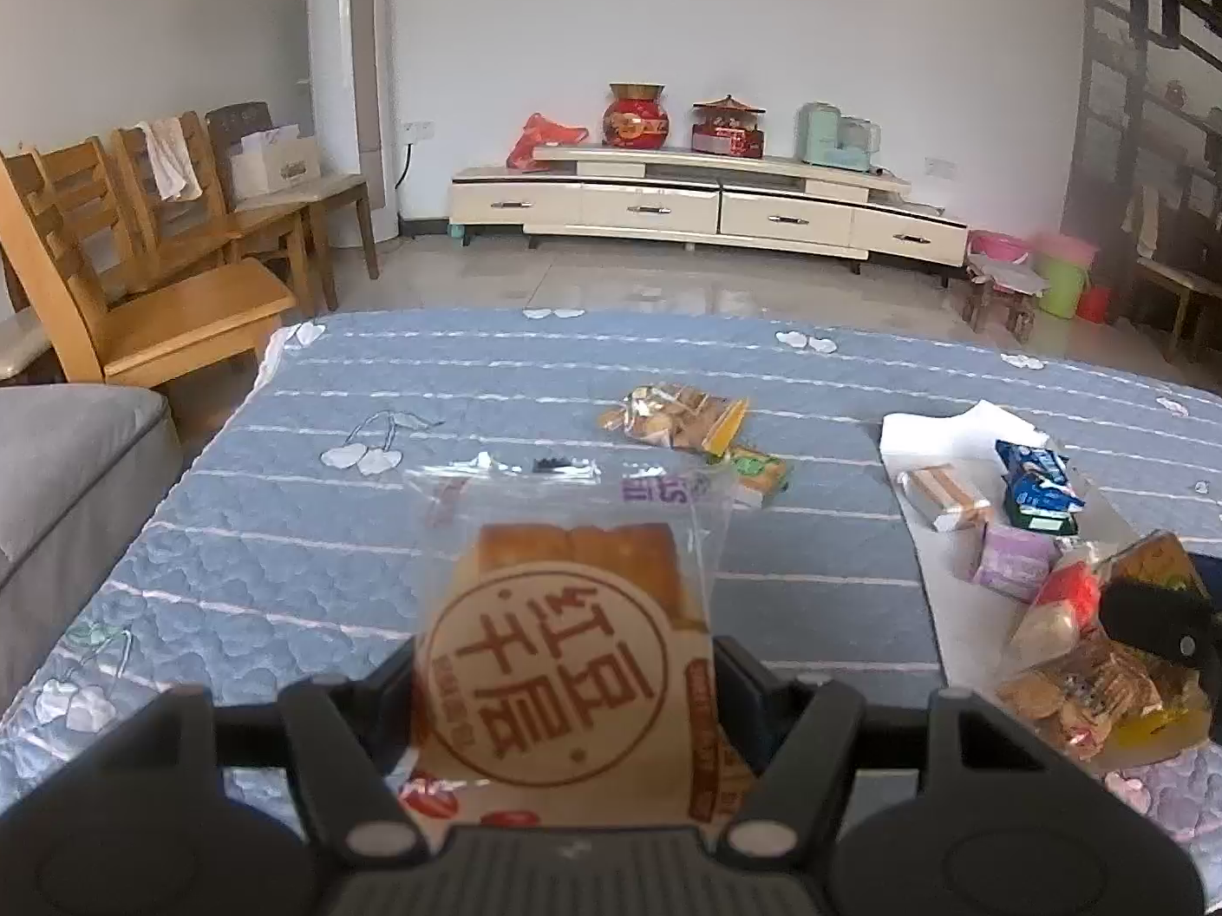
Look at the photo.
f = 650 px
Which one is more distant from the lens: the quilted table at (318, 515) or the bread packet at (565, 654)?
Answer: The quilted table.
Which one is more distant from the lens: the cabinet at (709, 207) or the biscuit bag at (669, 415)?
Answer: The cabinet.
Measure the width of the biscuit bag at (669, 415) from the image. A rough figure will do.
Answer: 0.04 m.
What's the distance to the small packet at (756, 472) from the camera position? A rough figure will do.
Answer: 0.42 m.
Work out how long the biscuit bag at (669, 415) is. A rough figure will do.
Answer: 0.08 m.
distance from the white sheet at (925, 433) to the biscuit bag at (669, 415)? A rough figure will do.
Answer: 0.21 m.
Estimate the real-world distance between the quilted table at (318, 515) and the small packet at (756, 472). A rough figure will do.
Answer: 0.29 m.
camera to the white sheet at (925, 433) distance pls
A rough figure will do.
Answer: 0.46 m.
